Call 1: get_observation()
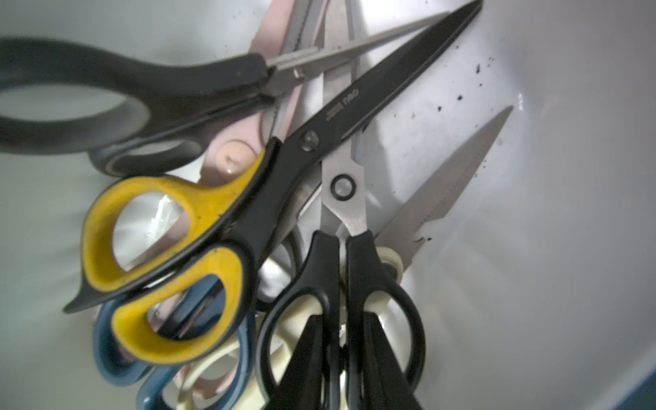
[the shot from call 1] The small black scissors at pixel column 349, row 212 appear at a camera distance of 9.1cm.
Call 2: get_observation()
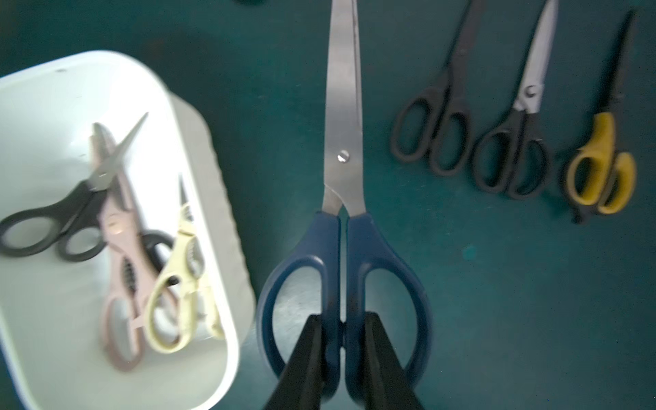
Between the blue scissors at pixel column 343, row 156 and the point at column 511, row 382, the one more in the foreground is the blue scissors at pixel column 343, row 156.
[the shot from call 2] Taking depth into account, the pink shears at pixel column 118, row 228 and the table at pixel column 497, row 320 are 36.9cm apart.
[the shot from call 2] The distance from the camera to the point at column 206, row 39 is 21.6cm.
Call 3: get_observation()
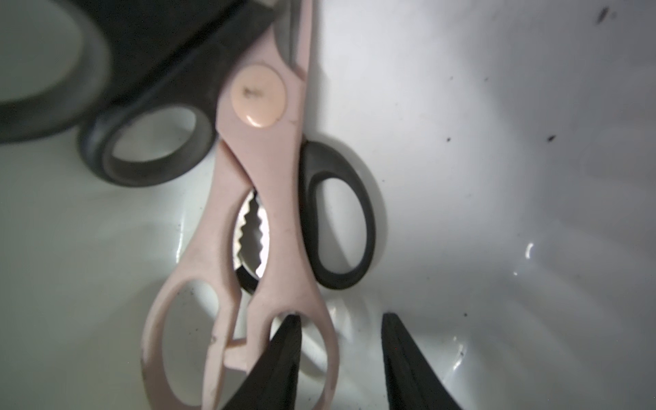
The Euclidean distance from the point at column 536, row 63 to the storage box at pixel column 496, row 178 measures 3.4cm.
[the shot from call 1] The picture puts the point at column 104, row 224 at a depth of 8.5cm.
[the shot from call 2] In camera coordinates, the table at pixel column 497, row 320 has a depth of 22.3cm.
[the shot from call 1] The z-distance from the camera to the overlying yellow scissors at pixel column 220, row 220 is 8.3cm.
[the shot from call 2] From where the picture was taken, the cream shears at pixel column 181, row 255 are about 20.4cm away.
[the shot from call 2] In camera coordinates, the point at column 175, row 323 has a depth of 21.9cm.
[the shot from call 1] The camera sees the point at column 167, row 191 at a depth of 8.4cm.
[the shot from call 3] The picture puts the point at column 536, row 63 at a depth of 7.2cm.
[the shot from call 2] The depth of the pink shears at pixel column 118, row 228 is 21.3cm.
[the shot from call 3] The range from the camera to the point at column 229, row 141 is 7.2cm.
